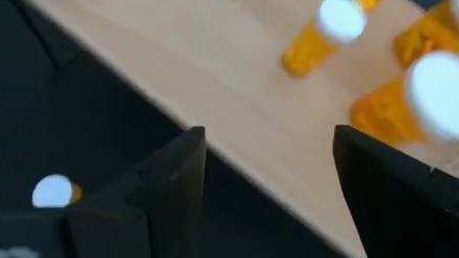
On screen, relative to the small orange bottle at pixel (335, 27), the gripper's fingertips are lower.
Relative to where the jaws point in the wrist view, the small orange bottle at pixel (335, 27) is 0.021 meters up.
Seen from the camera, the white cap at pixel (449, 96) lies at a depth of 0.167 meters.
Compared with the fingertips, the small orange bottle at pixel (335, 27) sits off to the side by 0.040 meters right.
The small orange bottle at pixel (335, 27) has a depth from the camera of 0.171 meters.
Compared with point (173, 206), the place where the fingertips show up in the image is higher.
